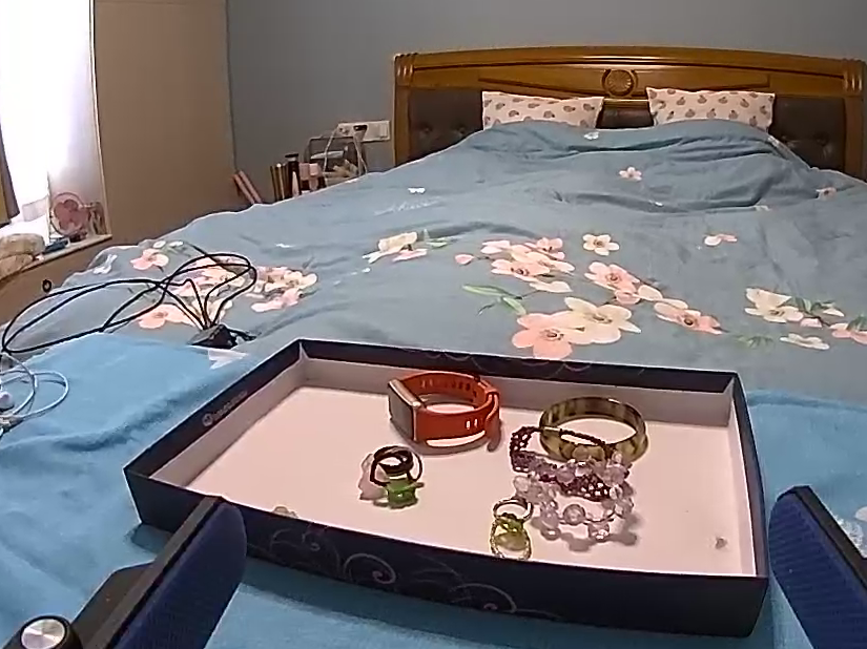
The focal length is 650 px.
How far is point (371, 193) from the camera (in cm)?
157.1
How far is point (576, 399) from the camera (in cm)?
39.2
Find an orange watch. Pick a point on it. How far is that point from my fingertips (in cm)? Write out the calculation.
Where the fingertips would meet: pixel (508, 500), depth ≈ 12.9 cm
Orange watch: pixel (420, 412), depth ≈ 35.6 cm
Ahead = object depth − fingertip depth = 35.6 − 12.9 = 22.7 cm
Right of the fingertips ≈ -4.7 cm
Down from the fingertips ≈ 1.4 cm
Total distance = √(ahead² + right² + down²) = √(22.7² + (-4.7)² + 1.4²) = 23.2 cm
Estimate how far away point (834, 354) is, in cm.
65.7
